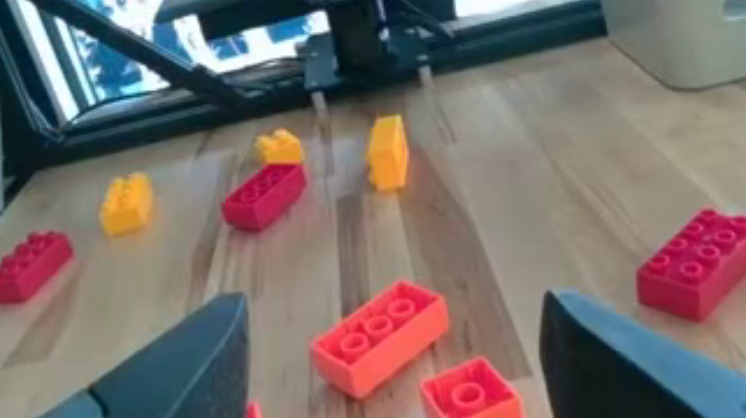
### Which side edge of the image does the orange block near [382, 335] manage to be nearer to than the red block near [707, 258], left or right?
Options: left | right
left

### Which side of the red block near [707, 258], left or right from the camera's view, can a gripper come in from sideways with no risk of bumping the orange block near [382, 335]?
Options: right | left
right

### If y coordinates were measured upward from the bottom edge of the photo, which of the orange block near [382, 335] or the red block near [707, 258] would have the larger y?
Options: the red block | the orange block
the red block

